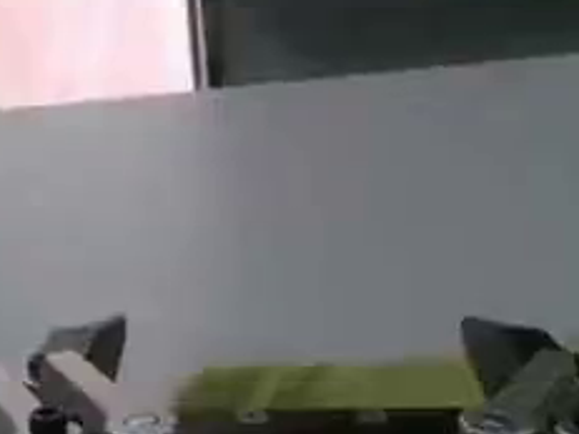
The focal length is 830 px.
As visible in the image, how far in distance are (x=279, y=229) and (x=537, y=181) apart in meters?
0.114

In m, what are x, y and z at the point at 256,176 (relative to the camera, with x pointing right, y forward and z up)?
(-0.015, 0.367, 0.018)

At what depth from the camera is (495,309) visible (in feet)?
0.940

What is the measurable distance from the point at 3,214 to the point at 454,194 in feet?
0.624

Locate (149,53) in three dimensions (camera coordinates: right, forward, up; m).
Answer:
(-0.277, 1.588, 0.320)

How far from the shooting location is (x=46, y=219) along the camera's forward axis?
342 millimetres

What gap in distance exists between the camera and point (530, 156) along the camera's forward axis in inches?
14.80

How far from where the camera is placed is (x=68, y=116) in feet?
1.377

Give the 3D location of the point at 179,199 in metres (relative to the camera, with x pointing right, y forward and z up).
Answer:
(-0.047, 0.352, 0.008)

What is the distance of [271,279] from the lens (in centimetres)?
30.4

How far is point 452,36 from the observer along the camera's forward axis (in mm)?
1390

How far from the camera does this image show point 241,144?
39.2 cm

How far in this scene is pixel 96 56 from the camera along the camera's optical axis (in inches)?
62.31

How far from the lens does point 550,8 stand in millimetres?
1389
